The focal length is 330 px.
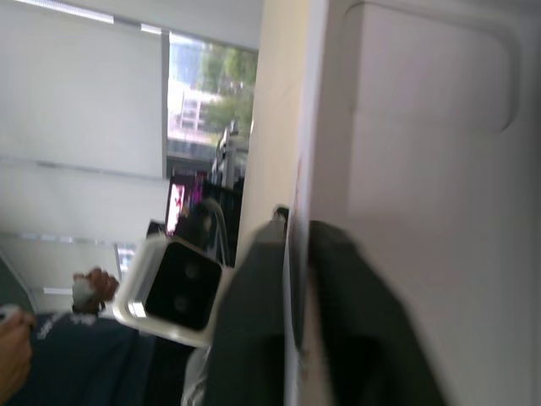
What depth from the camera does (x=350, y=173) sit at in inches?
4.59

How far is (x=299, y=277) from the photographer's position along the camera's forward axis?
8.3 cm

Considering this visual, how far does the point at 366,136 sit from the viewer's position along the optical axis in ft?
0.387

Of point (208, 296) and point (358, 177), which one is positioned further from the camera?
point (208, 296)

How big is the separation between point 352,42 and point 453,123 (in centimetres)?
4.8

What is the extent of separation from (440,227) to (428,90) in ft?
0.165

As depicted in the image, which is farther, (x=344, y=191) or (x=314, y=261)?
(x=344, y=191)

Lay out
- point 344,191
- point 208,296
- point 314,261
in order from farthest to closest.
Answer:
point 208,296 → point 344,191 → point 314,261

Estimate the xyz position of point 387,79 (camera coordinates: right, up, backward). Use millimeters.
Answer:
(44, 44, -119)

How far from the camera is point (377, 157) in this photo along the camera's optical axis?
11.7 cm

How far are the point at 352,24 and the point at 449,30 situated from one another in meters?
0.036

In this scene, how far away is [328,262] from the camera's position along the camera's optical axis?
0.238 ft

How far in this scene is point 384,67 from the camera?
0.392ft

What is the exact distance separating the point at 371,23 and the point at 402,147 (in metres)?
0.048

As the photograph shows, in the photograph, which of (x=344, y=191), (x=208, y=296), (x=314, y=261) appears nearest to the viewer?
(x=314, y=261)

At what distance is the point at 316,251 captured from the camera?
77 millimetres

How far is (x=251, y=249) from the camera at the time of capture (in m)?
0.076

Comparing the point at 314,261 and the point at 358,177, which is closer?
the point at 314,261

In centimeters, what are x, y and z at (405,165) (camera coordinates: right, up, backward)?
(4.9, 1.3, -11.8)

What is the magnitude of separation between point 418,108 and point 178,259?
0.457 ft

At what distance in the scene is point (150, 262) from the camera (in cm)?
17.8

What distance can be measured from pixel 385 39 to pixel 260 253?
0.096m

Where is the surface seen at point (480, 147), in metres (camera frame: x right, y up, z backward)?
(0.079, 0.020, -0.121)
